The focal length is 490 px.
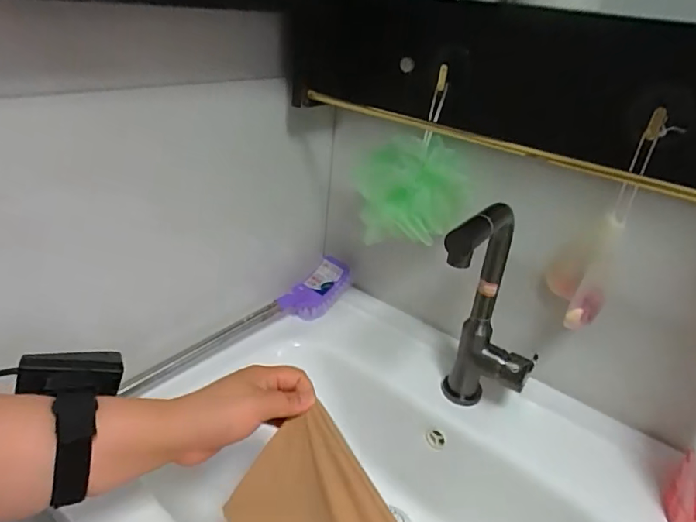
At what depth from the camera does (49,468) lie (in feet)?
1.032

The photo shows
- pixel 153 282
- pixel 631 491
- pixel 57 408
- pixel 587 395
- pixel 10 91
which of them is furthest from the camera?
pixel 153 282

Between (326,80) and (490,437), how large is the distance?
49.1cm

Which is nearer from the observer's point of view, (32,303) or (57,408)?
(57,408)

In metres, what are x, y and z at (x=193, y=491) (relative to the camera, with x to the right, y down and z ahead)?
(-0.172, 0.256, 0.539)

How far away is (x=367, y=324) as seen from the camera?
74.4cm

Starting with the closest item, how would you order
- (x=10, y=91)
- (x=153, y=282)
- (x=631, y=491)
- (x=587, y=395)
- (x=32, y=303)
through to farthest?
(x=10, y=91) → (x=32, y=303) → (x=631, y=491) → (x=587, y=395) → (x=153, y=282)

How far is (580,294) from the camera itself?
513 mm

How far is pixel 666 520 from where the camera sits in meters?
0.503

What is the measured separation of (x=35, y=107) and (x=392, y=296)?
0.542 meters

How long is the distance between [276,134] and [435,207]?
23.7 cm

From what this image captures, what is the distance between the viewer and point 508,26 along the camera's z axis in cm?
47.7

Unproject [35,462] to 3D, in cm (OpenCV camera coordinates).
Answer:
(-20.0, 12.9, 31.0)

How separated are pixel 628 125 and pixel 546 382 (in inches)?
12.76

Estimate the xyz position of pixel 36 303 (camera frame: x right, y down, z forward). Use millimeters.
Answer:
(-313, 43, 489)

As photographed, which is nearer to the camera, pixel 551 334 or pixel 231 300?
pixel 551 334

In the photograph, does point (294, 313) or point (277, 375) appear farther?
point (294, 313)

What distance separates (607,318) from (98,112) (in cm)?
57.7

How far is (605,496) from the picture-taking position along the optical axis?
540mm

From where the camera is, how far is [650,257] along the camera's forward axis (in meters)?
0.494

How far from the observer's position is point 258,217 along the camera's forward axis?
30.42 inches

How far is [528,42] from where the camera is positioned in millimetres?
486

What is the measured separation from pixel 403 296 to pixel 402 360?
13.4 cm
